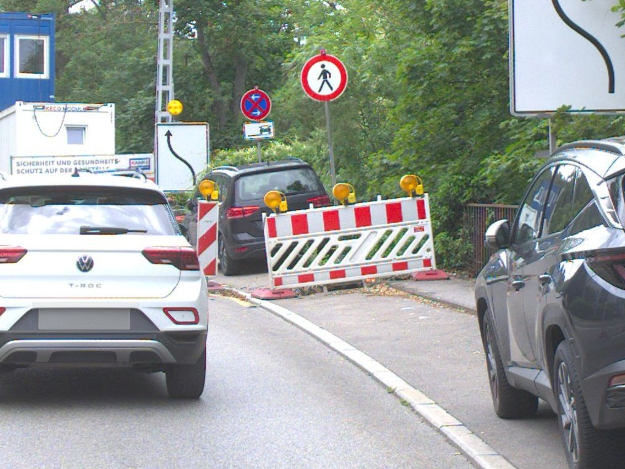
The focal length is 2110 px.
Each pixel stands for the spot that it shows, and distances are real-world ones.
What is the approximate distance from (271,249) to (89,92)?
27.3m

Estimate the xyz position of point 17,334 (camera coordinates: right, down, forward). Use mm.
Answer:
(-1863, 628, 13268)

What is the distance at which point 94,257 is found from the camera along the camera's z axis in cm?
1336

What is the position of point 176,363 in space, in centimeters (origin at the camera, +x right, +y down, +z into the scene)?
(-87, 82, 1349)

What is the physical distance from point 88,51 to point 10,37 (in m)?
10.2

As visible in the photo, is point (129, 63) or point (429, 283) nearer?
point (429, 283)

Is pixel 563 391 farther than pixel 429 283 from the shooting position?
No

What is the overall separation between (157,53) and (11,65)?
9738 mm

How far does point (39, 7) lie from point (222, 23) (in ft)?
51.2

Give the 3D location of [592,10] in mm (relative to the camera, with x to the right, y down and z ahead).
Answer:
(2788, -2216, 21016)

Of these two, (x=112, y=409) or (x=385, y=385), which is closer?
(x=112, y=409)

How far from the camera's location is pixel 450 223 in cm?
2730

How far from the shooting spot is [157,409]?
1427cm

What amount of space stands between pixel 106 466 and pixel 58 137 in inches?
1599

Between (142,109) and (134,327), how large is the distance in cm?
4601

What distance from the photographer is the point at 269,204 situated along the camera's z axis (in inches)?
1250

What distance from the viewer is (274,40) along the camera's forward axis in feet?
181

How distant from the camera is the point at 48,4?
2740 inches

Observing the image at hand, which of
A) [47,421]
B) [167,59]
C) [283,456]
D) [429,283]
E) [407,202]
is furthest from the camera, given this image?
[167,59]

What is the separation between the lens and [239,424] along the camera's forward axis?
13415mm

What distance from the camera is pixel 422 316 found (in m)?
21.6

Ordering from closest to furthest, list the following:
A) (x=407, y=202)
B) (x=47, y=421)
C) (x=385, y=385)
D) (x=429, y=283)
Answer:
1. (x=47, y=421)
2. (x=385, y=385)
3. (x=429, y=283)
4. (x=407, y=202)

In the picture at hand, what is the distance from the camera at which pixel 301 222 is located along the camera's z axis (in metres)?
26.3
